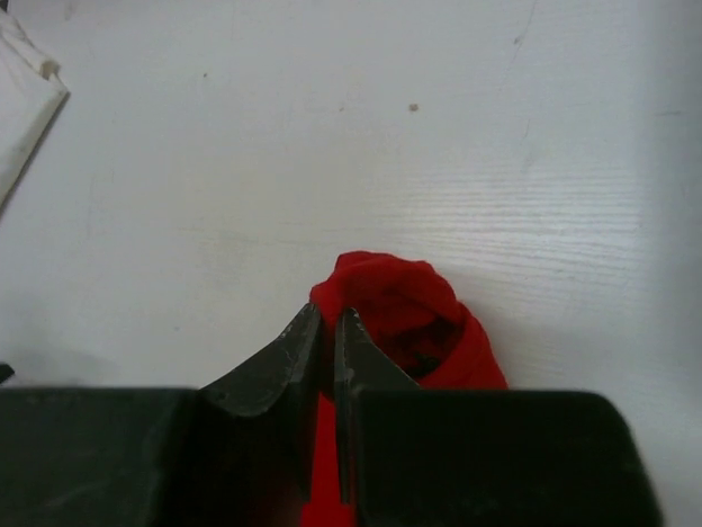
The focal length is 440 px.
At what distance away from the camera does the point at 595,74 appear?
0.25 m

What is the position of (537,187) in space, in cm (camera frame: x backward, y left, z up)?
(-25.9, -10.9, 4.4)

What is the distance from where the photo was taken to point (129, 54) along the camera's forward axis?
0.46 meters

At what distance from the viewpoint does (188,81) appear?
40.9 cm

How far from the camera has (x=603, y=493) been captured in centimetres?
3.0

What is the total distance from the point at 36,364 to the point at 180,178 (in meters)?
0.26

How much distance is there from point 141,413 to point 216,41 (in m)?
0.44

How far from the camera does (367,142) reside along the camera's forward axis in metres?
0.32

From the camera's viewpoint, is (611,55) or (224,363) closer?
(611,55)

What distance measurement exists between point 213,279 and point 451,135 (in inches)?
8.51

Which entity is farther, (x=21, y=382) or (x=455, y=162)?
(x=21, y=382)

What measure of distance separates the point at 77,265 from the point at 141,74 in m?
0.20

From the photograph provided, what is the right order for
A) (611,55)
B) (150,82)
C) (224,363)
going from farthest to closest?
(150,82), (224,363), (611,55)

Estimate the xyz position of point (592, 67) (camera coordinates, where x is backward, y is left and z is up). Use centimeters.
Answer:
(-25.4, -13.9, 11.3)

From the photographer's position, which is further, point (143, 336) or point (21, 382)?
point (21, 382)

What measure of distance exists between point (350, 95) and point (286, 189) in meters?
0.09

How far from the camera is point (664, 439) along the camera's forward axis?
0.704ft

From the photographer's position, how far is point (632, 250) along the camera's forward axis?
0.762 feet

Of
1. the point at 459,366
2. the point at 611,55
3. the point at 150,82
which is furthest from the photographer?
the point at 150,82

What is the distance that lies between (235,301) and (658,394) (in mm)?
280

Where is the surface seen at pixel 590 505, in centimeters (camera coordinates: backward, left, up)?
(-2.9, -1.6, -1.6)

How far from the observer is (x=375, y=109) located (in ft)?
1.04

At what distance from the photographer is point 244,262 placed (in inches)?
13.74
